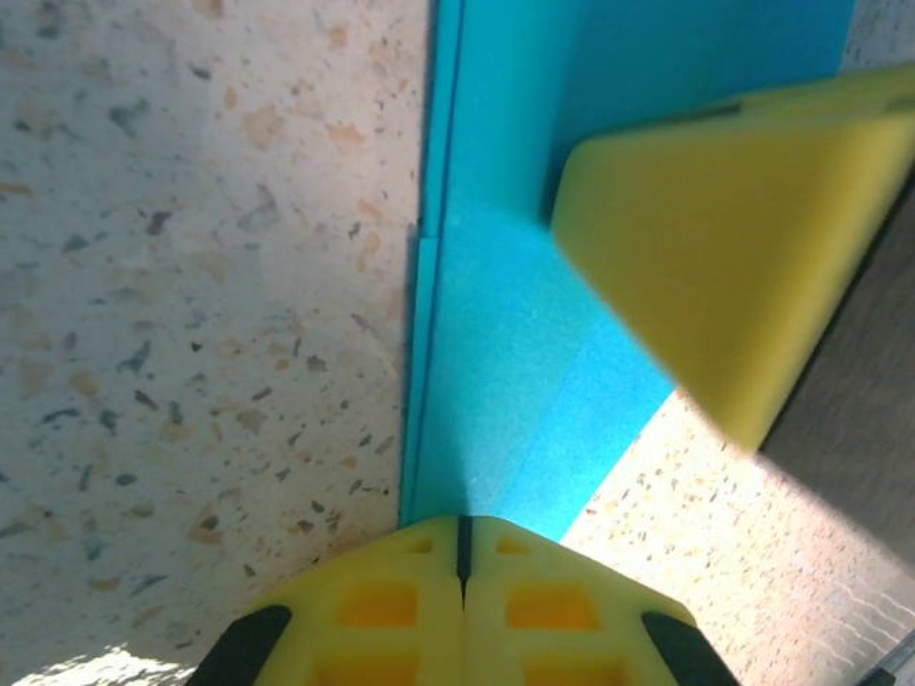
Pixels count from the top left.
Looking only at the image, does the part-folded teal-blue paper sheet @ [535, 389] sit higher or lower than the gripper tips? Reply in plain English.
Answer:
The part-folded teal-blue paper sheet @ [535, 389] is higher in the image.
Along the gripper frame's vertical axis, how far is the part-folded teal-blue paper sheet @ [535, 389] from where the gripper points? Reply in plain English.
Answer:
That's 0.9 in up, gripper frame.
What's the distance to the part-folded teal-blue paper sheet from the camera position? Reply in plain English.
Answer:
It's about 3.6 in away.
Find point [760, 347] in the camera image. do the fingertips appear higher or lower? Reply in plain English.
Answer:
In the camera image, the fingertips appear lower than point [760, 347].
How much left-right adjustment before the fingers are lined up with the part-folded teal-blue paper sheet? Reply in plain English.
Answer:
Something like 0.4 in right.
